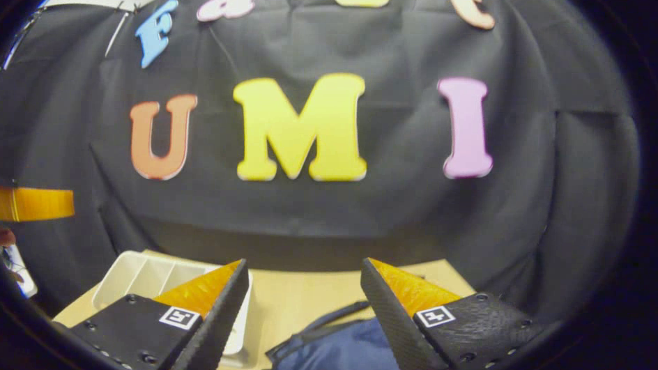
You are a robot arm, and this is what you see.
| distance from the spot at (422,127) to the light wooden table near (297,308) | 62.1 centimeters |
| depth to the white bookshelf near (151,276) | 37.6 centimeters |
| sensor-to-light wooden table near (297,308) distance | 52.1 centimeters |
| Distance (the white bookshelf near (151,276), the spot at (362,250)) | 56.6 centimeters |
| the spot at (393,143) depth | 55.7 centimeters |
